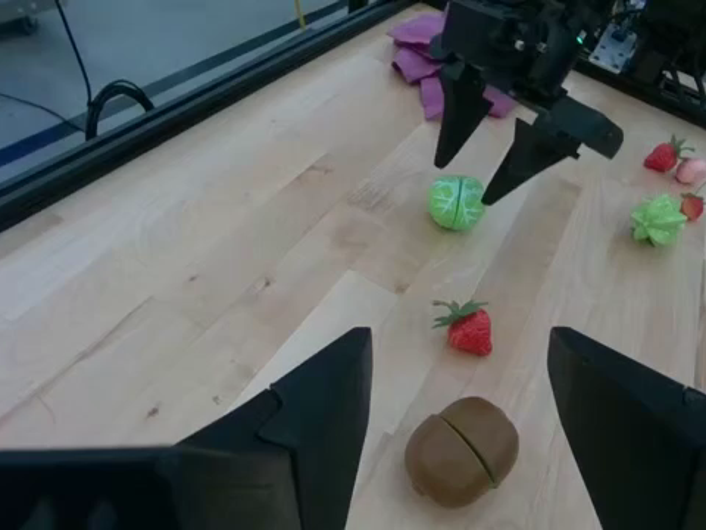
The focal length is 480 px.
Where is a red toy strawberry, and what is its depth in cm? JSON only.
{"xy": [468, 318], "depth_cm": 34.1}
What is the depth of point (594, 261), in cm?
44.5
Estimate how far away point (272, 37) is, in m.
2.26
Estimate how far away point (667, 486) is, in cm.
6.5
